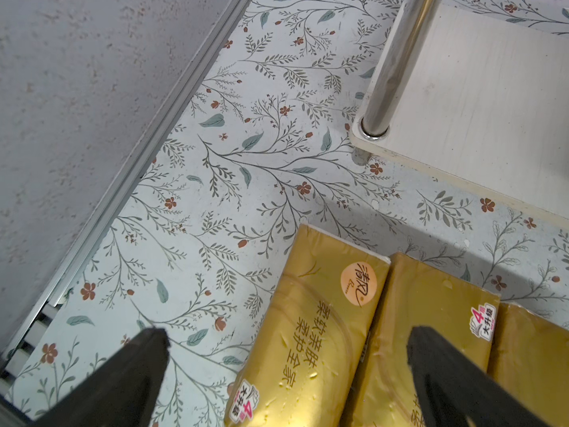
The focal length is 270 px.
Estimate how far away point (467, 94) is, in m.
0.274
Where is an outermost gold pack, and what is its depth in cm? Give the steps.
Pixel: (293, 381)
Opposite edges: (261, 326), (358, 358)
Span in pixels = √((358 − 261)² + (358 − 326)²) = 102 px
Physical span ≈ 7.7 cm
Depth = focal length × physical span ÷ span in pixels = 270 × 7.7 ÷ 102 = 20.4 cm
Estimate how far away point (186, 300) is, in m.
0.289
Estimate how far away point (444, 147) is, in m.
0.257
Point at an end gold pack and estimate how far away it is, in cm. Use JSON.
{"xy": [559, 374], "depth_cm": 18.9}
